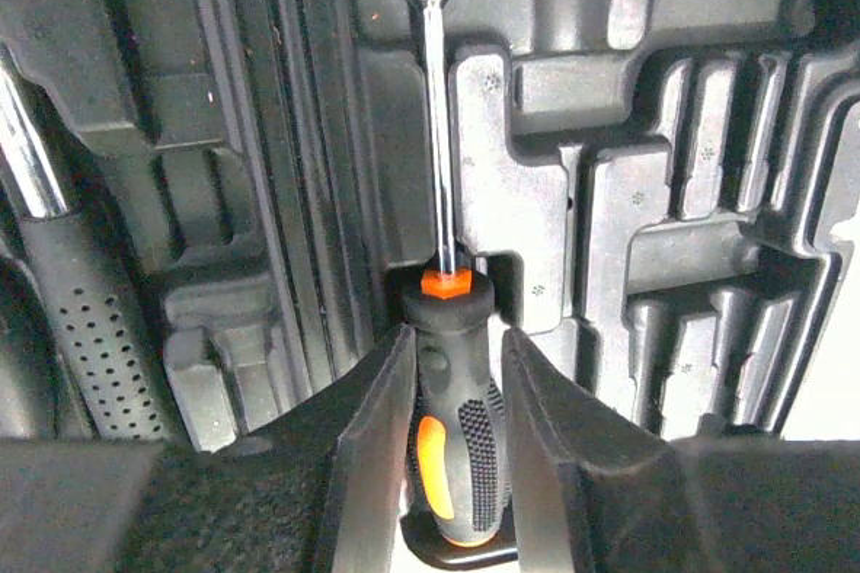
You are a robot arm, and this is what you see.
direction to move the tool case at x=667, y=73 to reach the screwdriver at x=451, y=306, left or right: left
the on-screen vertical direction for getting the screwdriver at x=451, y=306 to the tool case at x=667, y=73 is up
